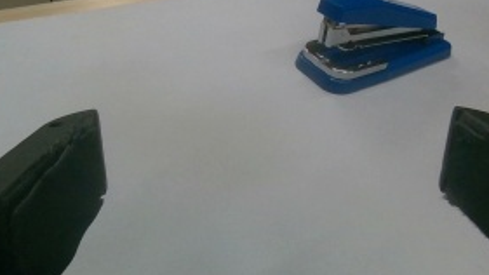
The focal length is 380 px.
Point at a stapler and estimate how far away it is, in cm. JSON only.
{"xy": [380, 40], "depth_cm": 28.8}
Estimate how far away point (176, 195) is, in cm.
19.6
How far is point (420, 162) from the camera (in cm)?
21.9
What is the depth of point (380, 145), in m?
0.23
